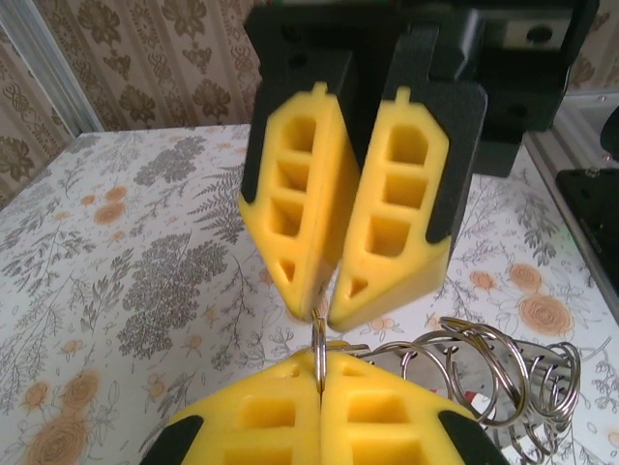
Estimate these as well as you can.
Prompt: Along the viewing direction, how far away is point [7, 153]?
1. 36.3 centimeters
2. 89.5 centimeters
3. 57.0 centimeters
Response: 3

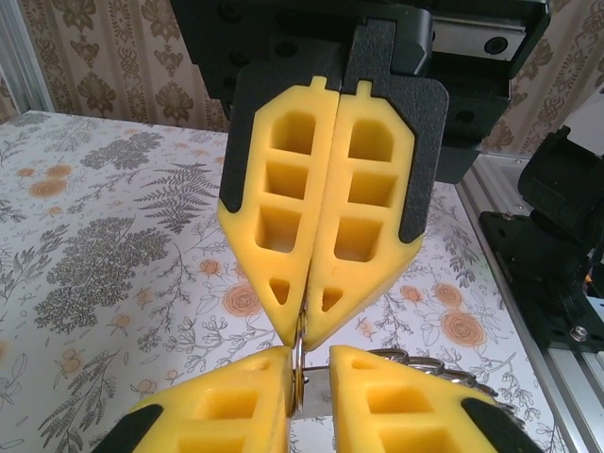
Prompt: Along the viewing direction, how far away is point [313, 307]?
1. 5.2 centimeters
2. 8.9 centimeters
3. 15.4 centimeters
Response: 2

